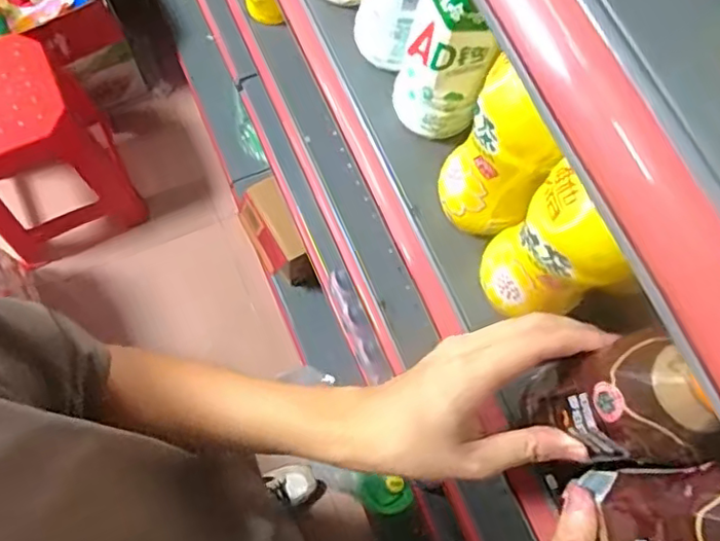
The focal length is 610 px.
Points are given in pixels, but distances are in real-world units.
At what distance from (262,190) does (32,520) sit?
1.140m

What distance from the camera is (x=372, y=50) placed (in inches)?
19.63

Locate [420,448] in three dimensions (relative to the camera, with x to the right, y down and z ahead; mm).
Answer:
(34, 103, 358)

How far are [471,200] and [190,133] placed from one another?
4.925 ft

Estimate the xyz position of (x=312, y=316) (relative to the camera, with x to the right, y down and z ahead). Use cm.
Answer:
(-11.8, 11.2, 149.8)

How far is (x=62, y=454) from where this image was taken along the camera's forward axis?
28.9 centimetres

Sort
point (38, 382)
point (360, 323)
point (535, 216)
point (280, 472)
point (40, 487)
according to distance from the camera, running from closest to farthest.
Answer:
point (40, 487)
point (535, 216)
point (38, 382)
point (360, 323)
point (280, 472)

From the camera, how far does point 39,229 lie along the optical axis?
4.865 ft

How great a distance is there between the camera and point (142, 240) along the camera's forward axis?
166.6 cm

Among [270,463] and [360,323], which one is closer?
[360,323]

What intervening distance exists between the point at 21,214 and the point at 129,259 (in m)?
0.308

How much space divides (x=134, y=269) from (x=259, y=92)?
2.374 feet

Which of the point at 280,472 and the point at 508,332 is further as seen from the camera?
the point at 280,472

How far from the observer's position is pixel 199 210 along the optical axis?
1.693 metres

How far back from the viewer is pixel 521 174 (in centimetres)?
36.8

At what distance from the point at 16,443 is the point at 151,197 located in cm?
150.3

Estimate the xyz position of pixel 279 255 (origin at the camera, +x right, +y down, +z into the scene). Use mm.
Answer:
(-179, -33, 1344)

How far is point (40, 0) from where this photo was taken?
1541mm

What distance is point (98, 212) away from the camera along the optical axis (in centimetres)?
154.4

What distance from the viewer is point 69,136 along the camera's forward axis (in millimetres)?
1577

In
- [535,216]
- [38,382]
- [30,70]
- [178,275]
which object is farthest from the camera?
[178,275]

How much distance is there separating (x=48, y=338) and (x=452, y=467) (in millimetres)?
270

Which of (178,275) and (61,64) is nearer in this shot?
(61,64)
